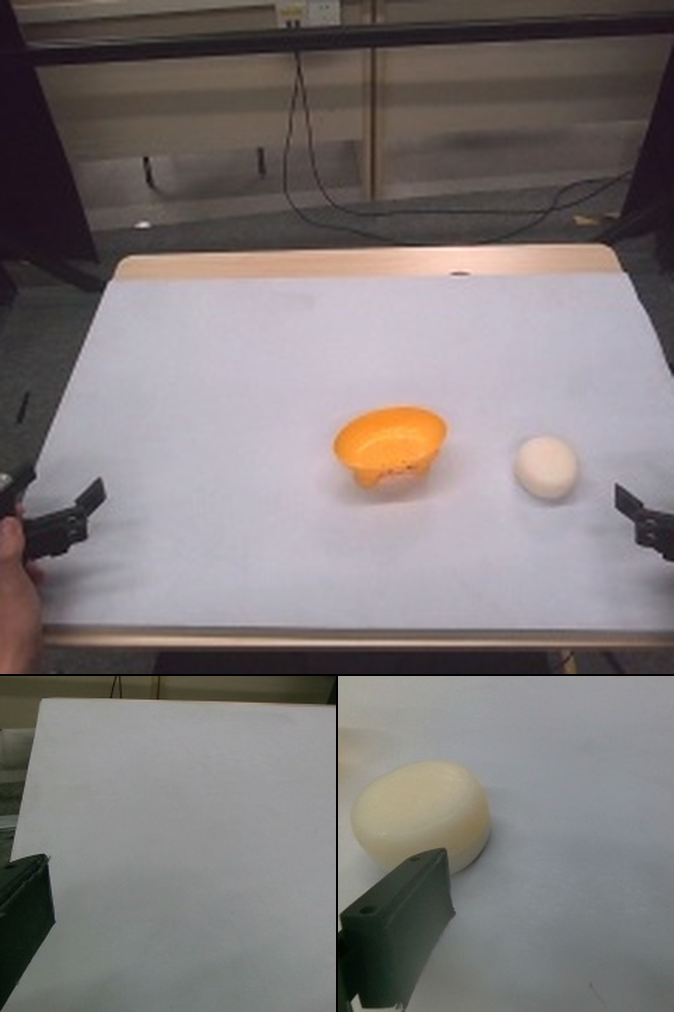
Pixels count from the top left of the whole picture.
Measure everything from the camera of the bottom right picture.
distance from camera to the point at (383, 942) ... 6.7 cm
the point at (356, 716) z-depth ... 31.6 cm
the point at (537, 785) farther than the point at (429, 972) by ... 7.2 cm
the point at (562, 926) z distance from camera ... 13.7 cm
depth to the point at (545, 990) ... 12.1 cm
